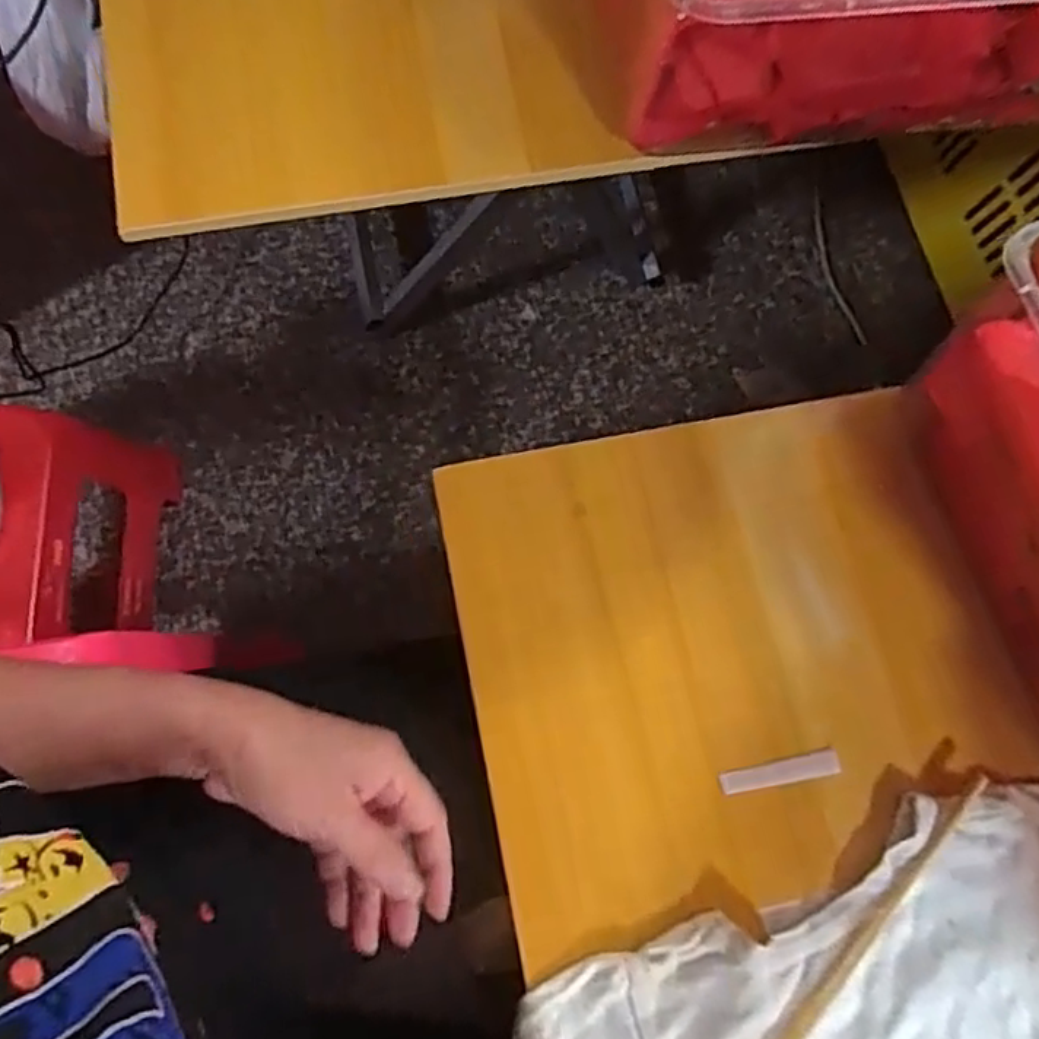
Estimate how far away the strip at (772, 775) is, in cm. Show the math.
Endpoints: (719, 787), (840, 759)
Real size ≈ 6.1 cm
Size in the image = √((840 − 719)² + (787 − 759)²) = 124 px
Focal length ≈ 850 px
Depth = focal length × real size ÷ size in the image = 850 × 6.1 ÷ 124 = 41.8 cm
